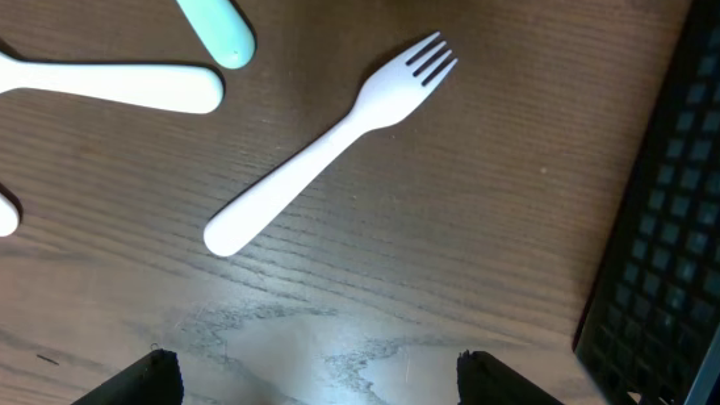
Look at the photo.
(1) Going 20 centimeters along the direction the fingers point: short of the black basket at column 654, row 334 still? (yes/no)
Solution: No
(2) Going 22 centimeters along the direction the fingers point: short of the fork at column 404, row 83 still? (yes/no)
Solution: No
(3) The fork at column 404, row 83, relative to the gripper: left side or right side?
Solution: Right
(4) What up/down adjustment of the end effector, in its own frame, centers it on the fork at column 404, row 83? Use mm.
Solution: Up 42 millimeters
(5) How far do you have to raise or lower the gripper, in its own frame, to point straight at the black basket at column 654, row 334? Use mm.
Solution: Down 52 millimeters
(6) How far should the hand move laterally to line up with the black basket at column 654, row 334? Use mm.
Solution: Right 149 millimeters
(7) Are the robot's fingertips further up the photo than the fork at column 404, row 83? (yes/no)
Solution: No
